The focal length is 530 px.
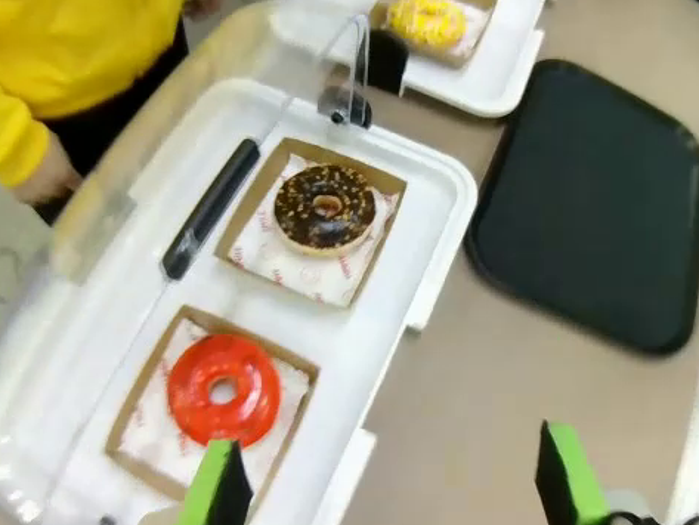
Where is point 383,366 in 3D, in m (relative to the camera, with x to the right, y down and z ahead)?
(0.029, 0.087, 0.444)

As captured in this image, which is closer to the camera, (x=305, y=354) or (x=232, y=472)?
(x=232, y=472)

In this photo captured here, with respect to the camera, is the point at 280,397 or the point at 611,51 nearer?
the point at 280,397

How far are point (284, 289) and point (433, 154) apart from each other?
0.199 metres

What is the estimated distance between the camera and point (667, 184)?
56.0 centimetres

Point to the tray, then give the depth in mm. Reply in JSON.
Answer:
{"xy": [599, 201], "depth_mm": 540}

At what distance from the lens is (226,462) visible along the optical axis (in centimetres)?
13.2

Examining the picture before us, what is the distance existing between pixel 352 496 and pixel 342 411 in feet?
0.246

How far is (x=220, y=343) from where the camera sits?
1.359 feet

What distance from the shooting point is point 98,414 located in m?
0.417

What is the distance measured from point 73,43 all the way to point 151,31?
0.110 m

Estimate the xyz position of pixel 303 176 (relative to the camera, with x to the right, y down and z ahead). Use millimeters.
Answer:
(-42, -79, 487)

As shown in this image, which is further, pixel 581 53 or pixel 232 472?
pixel 581 53

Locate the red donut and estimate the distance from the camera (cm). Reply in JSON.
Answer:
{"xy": [222, 391], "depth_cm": 42.0}

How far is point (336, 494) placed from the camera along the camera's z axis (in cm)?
37.6

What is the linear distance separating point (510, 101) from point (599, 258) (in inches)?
7.84

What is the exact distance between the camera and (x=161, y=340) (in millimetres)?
420

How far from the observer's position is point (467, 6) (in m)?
0.651

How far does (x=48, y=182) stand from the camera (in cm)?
53.9
